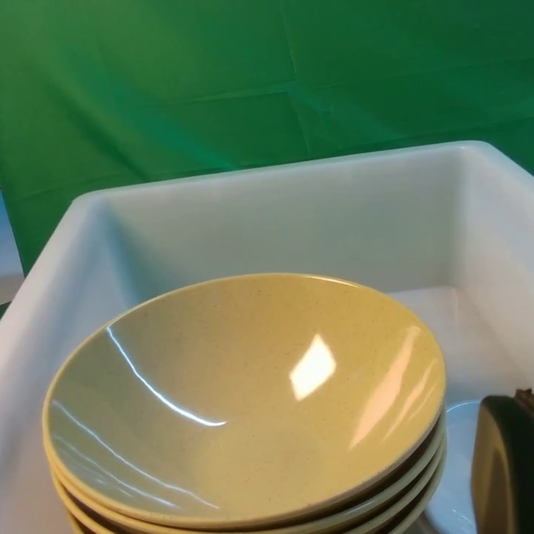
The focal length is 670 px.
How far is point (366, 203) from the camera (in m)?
0.650
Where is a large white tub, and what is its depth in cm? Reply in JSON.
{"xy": [278, 186], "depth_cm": 63.9}
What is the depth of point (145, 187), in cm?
65.0
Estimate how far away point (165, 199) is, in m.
0.639
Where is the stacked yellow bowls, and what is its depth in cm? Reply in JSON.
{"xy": [248, 394], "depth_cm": 42.2}
